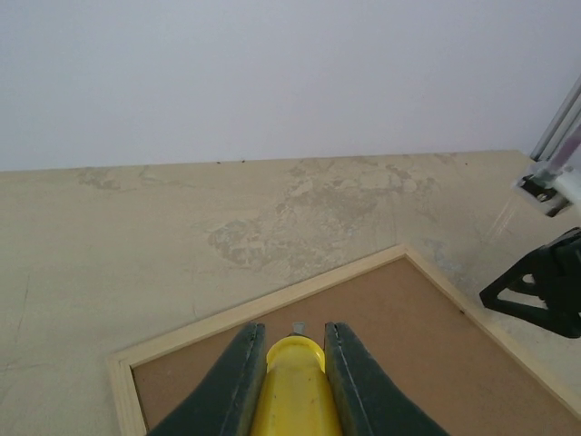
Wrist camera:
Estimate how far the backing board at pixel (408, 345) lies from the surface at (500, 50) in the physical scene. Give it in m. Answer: 0.516
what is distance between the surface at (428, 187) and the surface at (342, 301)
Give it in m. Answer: 0.299
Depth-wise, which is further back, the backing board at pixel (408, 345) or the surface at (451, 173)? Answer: surface at (451, 173)
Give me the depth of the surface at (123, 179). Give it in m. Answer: 0.483
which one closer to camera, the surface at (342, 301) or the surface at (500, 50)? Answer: surface at (342, 301)
